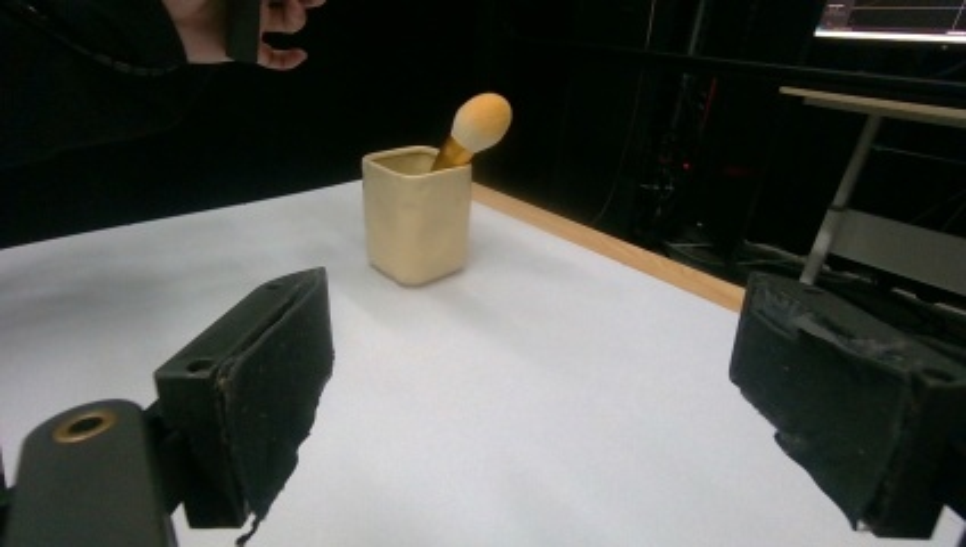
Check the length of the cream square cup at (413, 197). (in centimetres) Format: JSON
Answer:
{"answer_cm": 13.6}
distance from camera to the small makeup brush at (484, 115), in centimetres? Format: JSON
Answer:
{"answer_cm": 41.0}
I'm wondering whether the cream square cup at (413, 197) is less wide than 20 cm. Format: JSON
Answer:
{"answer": true}
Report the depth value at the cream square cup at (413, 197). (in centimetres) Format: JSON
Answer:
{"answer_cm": 41.1}
